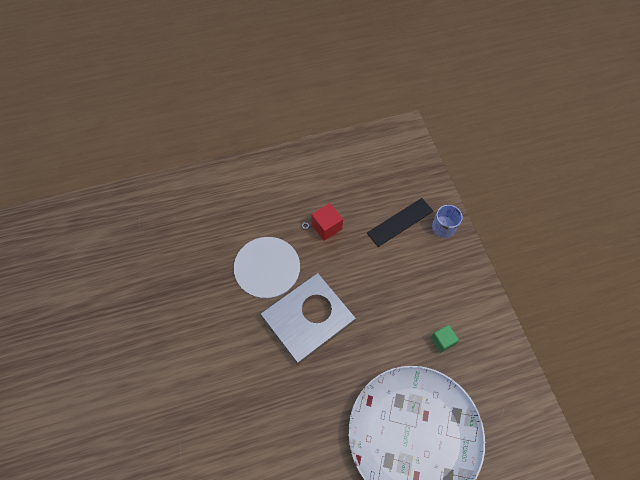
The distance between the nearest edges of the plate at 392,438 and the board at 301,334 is 7.5 centimetres.
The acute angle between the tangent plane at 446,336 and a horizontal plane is 0 deg.
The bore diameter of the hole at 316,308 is 4.0 centimetres.
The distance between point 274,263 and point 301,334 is 11.3 centimetres.
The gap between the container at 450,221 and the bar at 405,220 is 1.1 centimetres.
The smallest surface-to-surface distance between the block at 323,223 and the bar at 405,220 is 3.6 centimetres.
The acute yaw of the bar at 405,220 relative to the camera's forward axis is 53 deg.
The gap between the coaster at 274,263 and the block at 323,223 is 4.4 centimetres.
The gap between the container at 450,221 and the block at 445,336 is 13.7 centimetres.
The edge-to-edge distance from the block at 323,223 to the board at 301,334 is 5.7 centimetres.
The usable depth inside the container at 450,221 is 3.1 centimetres.
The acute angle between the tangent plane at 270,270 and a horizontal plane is 0 deg.
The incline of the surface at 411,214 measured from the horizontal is 0 deg.
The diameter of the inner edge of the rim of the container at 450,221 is 3.4 centimetres.
